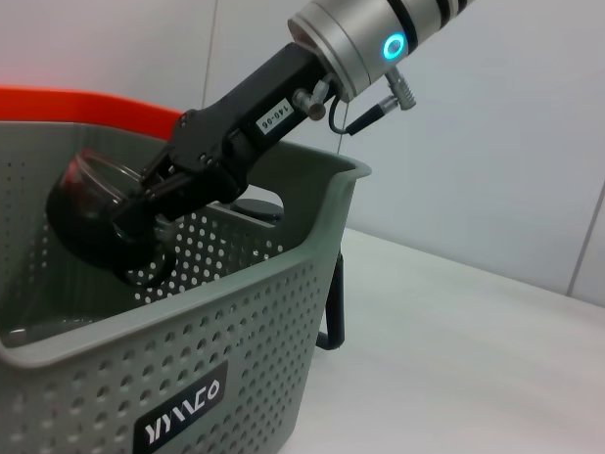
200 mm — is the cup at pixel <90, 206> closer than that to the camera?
Nope
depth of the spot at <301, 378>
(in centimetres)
37.6
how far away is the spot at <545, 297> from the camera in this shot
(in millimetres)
802
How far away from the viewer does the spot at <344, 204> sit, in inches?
13.3
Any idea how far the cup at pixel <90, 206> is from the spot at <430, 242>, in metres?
0.646
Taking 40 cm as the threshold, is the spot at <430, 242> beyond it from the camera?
Yep
